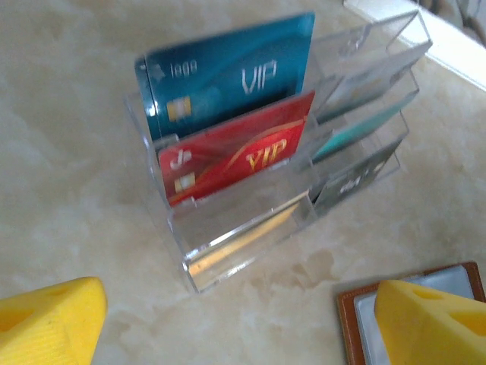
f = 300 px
To grab the stitched leather cover seen at (348,318), do I steer left or right? right
Please state the horizontal and vertical adjustment that aligns the gripper's axis with the thin credit card seen at (198,84). I need it in centimeters. Leave out the unit. Positive means left and up. (+2, +5)
how far forward along the approach axis is the stitched leather cover seen at (348,318) relative to the finger tips
I need it in centimeters. Leave out the unit. 9
Check the wrist cam and decide if the hand goes up or down to aim at the stitched leather cover seen at (348,318). down
